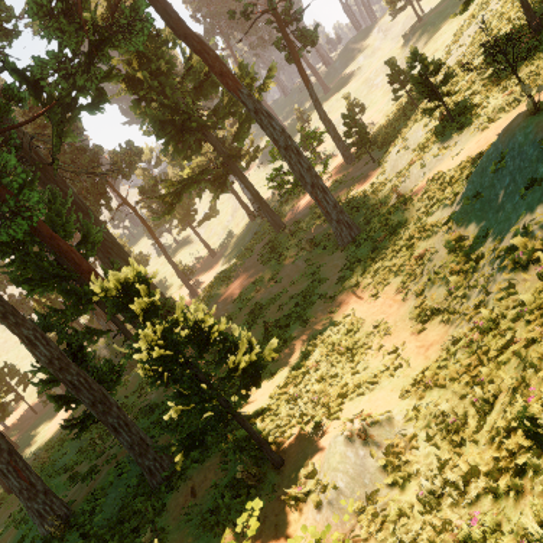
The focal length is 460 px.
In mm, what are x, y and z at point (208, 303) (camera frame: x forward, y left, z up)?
(30336, 4230, -2297)

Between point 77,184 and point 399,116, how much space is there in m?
29.0

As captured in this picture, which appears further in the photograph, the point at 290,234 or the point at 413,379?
the point at 290,234

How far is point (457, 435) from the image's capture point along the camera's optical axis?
26.7ft

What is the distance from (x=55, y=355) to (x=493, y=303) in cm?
1147

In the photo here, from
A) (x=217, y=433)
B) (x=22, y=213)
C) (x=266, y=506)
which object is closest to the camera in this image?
(x=266, y=506)

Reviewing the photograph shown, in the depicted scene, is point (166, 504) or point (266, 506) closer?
point (266, 506)

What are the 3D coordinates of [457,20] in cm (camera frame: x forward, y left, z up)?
(4135, -1509, 2023)

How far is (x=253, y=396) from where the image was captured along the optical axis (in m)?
15.4

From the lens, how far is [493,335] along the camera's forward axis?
9277 millimetres

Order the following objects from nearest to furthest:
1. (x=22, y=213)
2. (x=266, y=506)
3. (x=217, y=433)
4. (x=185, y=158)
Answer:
1. (x=266, y=506)
2. (x=22, y=213)
3. (x=217, y=433)
4. (x=185, y=158)

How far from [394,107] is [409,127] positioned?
41.5 ft

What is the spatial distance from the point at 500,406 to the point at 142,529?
32.7 feet

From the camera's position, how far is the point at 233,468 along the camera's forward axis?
40.4ft

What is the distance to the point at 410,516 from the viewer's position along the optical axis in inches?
297

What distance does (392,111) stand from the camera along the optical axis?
36.8m

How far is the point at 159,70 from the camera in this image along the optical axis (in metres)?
28.2

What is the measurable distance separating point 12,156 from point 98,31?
9.89 meters

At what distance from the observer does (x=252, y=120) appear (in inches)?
1206

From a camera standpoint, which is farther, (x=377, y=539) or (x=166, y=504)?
(x=166, y=504)

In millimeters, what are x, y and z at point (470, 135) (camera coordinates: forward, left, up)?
(20331, -8161, 5494)

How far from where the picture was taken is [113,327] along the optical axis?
123 feet

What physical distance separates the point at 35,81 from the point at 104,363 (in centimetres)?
1292
